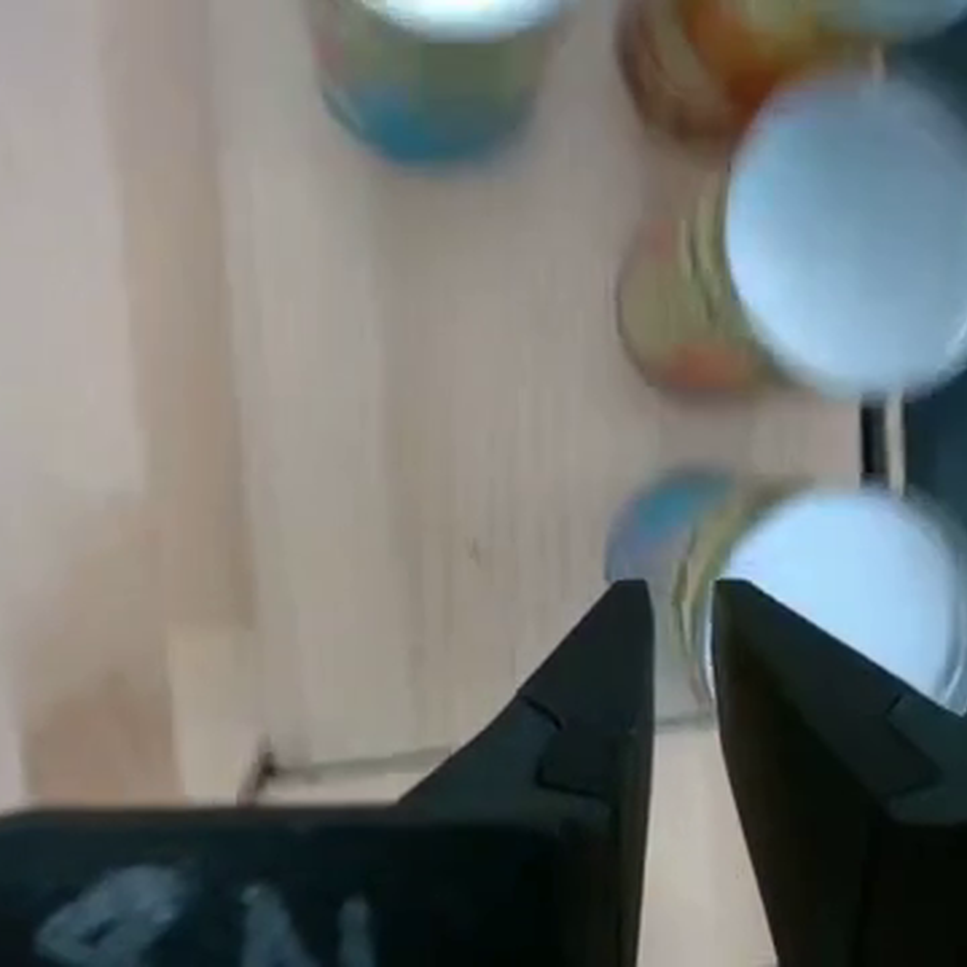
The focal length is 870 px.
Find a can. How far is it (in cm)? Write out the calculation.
Pixel: (820, 280)
Opposite edges: (816, 76), (816, 390)
Size in the image = 390 - 76 = 314 px
Real size ~ 6.6 cm
Distance from the camera = focal length * real size / size in the image = 870 * 6.6 / 314 = 18.3 cm
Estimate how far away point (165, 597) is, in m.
0.29
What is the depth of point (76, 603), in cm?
28.8
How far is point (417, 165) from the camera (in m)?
0.26
